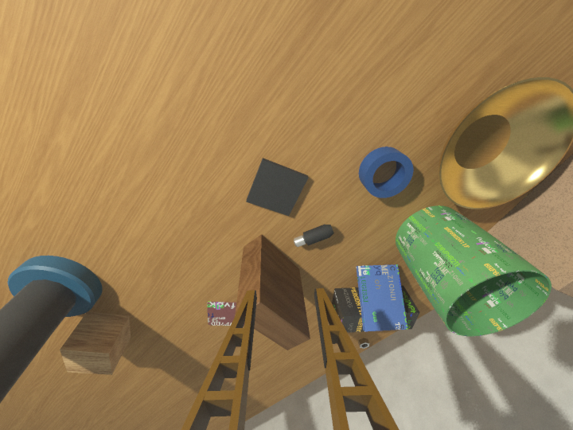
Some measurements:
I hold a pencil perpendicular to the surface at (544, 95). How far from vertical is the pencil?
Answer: 46°
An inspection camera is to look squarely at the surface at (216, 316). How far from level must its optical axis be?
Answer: 90°
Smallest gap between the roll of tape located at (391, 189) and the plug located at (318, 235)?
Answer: 2.2 inches
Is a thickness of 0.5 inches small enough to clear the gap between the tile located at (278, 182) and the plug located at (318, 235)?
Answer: yes
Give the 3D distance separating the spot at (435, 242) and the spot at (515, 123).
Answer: 5.4 inches
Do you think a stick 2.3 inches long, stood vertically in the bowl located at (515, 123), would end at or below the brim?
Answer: no
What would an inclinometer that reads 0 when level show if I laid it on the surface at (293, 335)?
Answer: 0°
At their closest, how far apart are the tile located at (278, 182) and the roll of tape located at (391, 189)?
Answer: 2.1 inches
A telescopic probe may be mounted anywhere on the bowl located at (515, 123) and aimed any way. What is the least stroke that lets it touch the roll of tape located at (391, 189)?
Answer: 0.8 inches
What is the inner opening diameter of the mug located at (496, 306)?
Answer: 3.4 inches
